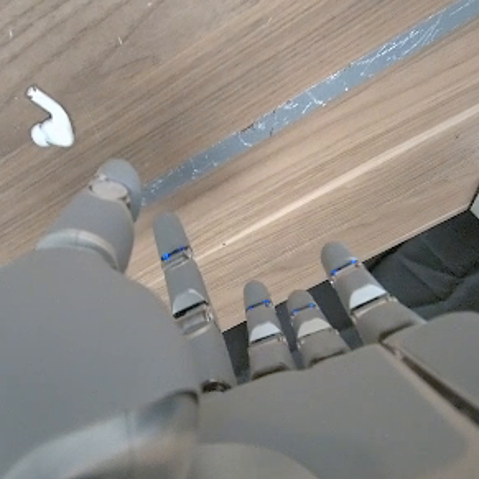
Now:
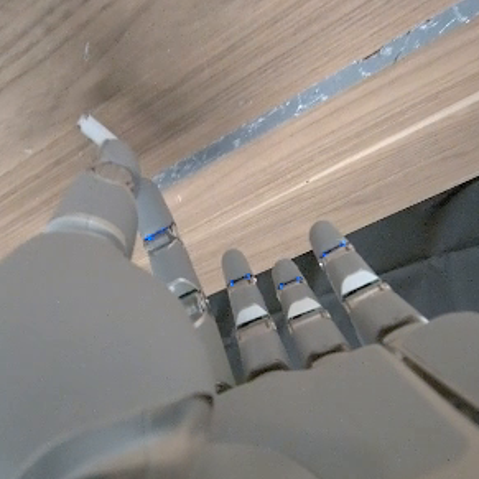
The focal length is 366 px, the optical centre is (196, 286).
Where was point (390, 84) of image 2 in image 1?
[275, 155]
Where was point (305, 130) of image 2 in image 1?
[206, 193]
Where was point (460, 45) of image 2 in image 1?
[325, 124]
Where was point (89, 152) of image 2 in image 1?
out of view
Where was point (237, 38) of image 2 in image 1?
[119, 107]
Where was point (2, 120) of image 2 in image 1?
out of view
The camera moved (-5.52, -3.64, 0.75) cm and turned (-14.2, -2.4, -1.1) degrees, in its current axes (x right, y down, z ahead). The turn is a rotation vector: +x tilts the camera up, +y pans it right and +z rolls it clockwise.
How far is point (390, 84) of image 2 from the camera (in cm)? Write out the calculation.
Same point in image 1: (275, 155)
Lens distortion: small, but non-square pixels can throw off triangulation
Depth by eye ≈ 24.8 cm
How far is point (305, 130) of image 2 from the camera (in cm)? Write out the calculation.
Same point in image 1: (206, 193)
Lens distortion: small, but non-square pixels can throw off triangulation
Depth by eye ≈ 26.1 cm
